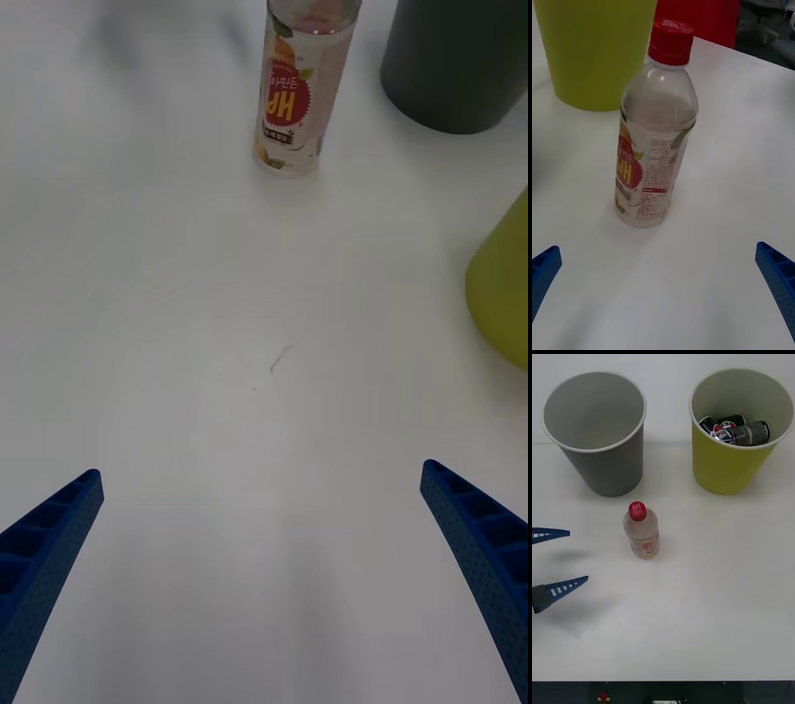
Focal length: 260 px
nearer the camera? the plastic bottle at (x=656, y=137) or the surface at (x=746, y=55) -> The plastic bottle at (x=656, y=137)
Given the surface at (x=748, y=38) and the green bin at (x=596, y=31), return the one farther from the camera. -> The surface at (x=748, y=38)
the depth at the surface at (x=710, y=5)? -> 0.838 metres
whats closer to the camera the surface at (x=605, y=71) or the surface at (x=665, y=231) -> The surface at (x=665, y=231)
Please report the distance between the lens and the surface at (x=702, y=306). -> 0.255 metres
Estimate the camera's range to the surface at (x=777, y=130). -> 0.515 metres
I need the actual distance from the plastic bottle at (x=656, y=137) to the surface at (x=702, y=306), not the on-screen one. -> 0.172 metres
